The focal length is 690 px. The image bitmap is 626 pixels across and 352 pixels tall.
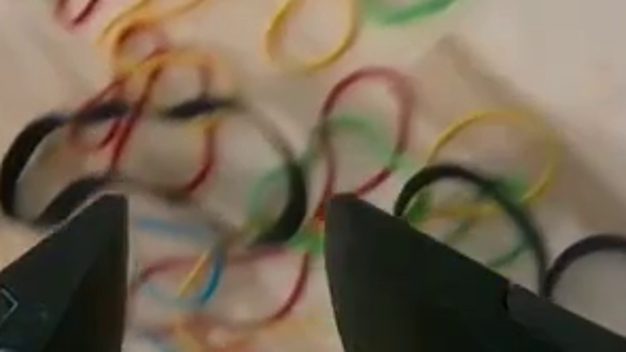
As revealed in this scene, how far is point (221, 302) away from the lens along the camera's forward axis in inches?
9.82

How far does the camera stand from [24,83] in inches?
12.39

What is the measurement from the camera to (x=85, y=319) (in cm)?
7.2

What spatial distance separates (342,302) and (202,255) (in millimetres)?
163

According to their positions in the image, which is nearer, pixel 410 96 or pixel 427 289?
pixel 427 289

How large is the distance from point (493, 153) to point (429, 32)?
51 millimetres

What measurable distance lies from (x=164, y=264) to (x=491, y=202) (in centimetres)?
11.8

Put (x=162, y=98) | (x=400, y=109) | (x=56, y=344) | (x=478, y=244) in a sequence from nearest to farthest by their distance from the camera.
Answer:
1. (x=56, y=344)
2. (x=478, y=244)
3. (x=400, y=109)
4. (x=162, y=98)

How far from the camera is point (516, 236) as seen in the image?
226 millimetres

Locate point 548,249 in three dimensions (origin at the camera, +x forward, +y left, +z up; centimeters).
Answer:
(22.2, -6.8, -2.1)

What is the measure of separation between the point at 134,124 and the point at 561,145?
16.2 cm

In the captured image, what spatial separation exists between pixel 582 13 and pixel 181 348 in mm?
177

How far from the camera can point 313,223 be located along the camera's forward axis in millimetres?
248

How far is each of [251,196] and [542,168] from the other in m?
0.097

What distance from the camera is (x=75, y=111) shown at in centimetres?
29.9

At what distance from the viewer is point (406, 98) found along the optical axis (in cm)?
25.1

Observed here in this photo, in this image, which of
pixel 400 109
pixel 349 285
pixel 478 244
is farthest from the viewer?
pixel 400 109

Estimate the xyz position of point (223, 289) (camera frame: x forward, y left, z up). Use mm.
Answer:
(251, 33, -41)

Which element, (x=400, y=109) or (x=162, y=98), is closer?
(x=400, y=109)

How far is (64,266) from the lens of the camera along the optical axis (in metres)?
0.076

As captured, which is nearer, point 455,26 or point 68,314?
point 68,314

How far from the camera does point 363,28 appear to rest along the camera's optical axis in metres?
0.265

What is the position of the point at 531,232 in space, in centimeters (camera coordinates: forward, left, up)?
(22.4, -6.3, -1.6)
